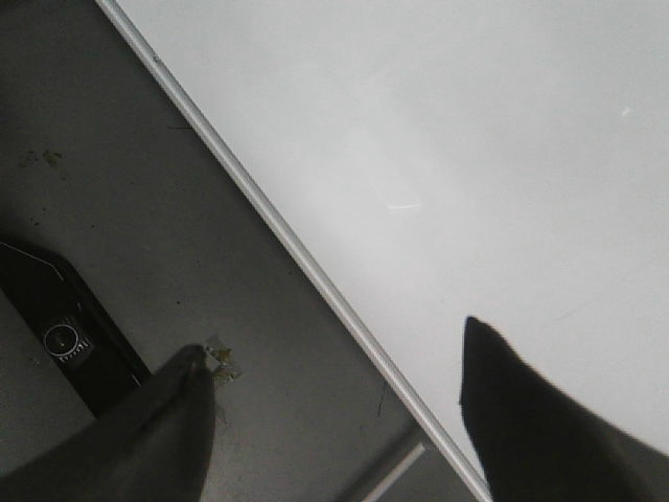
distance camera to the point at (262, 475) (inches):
40.4
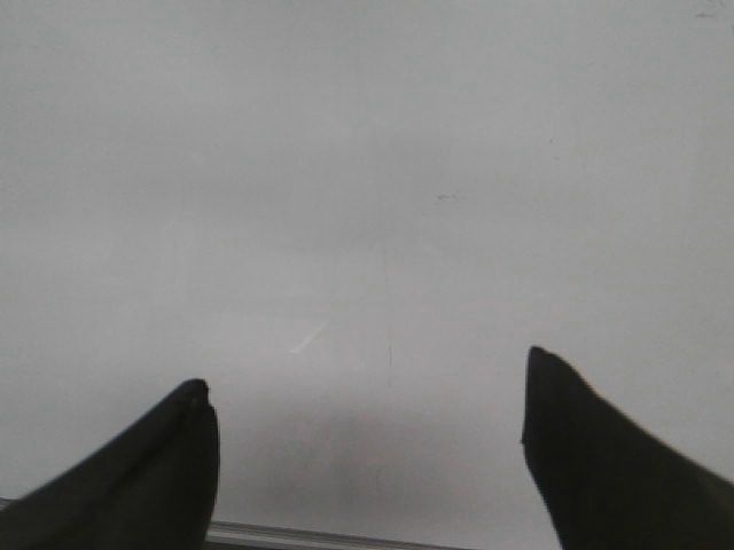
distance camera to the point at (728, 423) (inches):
12.6
